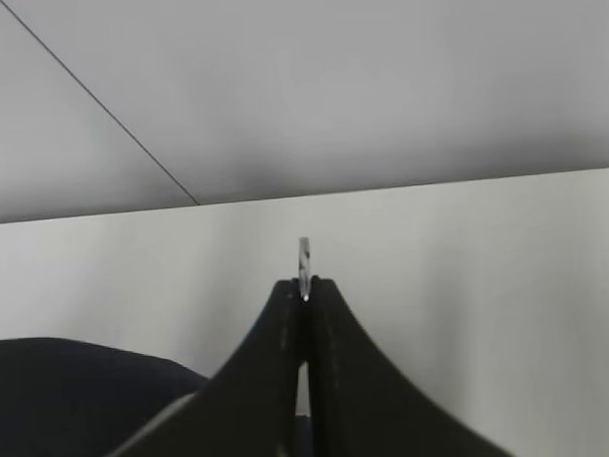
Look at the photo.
pixel (92, 254) z-depth	46.4 centimetres
nearer of pixel (319, 155) and pixel (370, 43)	Pixel (370, 43)
pixel (179, 260) z distance from camera	41.8 centimetres
